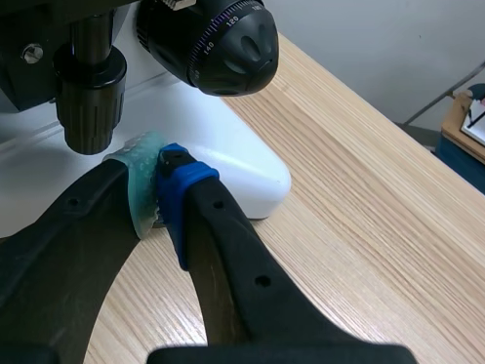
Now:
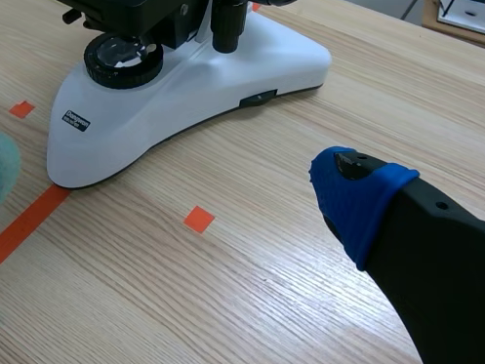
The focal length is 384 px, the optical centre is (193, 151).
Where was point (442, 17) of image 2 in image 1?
[467, 127]
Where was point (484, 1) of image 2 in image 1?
out of view
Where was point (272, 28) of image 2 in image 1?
[210, 113]
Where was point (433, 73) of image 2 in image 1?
[435, 240]
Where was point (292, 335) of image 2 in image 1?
out of view
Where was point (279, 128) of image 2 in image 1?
[170, 272]
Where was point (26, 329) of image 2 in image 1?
out of view
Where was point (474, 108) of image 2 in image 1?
[479, 320]
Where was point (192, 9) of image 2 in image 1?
[58, 56]
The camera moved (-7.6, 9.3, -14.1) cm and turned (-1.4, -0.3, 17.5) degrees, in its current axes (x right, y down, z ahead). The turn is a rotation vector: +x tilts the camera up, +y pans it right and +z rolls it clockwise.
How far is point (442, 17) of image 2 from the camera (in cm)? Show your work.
In image 1: (467, 127)
Lens distortion: too large to triangulate
Depth ≈ 99.3 cm
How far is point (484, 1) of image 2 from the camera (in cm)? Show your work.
In image 1: out of view, so can't triangulate
Depth ≈ 100.6 cm
